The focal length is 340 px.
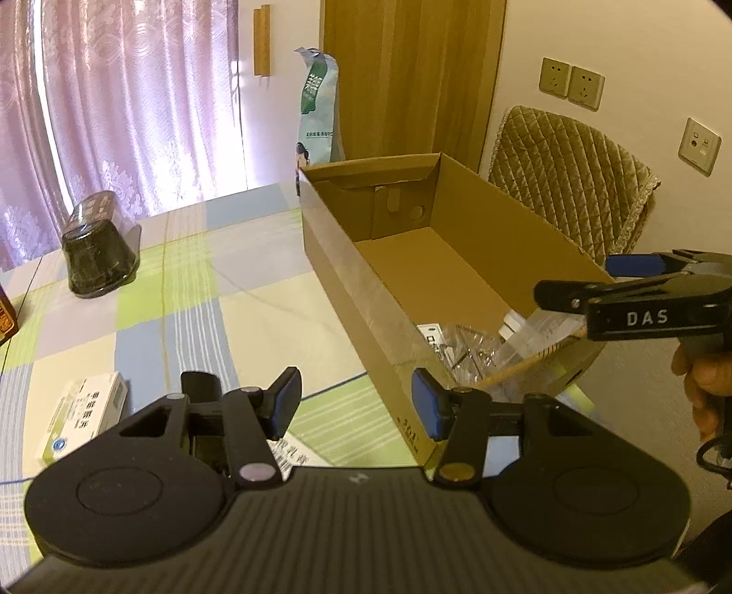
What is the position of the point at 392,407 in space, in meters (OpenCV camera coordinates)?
(0.029, 0.100, 0.283)

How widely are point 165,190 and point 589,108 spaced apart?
1.507 metres

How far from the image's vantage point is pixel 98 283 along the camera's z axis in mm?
379

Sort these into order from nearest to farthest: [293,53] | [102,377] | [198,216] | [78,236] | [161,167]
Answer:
[102,377]
[78,236]
[198,216]
[293,53]
[161,167]

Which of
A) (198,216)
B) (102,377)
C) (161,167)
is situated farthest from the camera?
(161,167)

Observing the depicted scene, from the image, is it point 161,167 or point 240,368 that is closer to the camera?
point 240,368

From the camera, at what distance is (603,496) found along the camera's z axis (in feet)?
0.141

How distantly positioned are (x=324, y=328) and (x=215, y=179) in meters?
1.244

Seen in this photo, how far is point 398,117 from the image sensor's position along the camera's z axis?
0.682m

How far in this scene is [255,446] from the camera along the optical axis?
68 mm

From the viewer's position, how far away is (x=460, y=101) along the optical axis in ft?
2.393

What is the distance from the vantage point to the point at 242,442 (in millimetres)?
69

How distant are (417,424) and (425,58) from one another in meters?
0.720

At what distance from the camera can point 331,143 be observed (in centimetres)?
44.2

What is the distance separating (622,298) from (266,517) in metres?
0.162

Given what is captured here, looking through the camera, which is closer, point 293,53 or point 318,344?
point 318,344

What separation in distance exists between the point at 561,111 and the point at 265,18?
787 millimetres

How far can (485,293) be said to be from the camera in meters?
0.425

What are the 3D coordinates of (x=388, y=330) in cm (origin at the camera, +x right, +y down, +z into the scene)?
(2.1, 2.8, 24.6)

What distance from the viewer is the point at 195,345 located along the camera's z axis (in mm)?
342

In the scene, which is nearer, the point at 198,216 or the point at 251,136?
the point at 198,216

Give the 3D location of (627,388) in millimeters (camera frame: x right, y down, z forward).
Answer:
(685, 247, 645)

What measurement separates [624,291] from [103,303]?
1.769 feet
